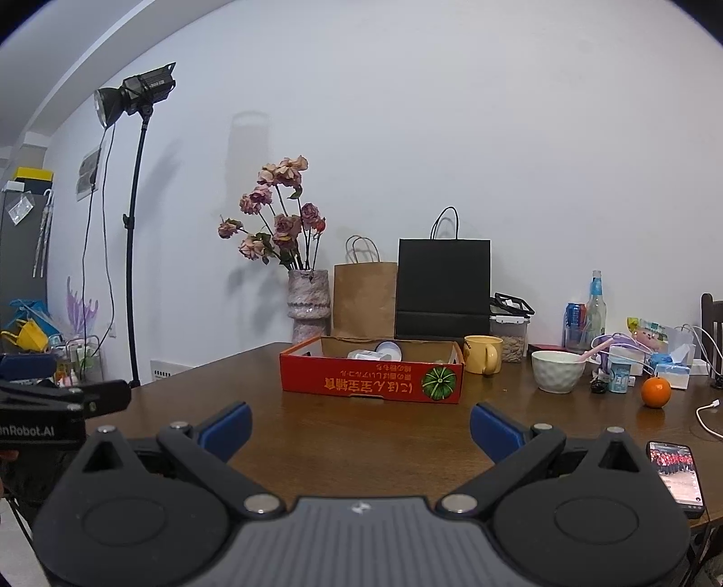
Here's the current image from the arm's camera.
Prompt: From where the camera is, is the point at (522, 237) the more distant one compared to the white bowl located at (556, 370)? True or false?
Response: true

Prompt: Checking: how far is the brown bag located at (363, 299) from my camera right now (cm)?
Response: 98.0

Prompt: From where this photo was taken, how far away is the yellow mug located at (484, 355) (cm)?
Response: 71.9

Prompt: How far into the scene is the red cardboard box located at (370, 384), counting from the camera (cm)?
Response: 56.9

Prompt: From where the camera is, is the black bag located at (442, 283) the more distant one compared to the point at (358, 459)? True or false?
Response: true

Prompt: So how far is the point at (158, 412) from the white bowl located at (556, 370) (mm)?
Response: 704

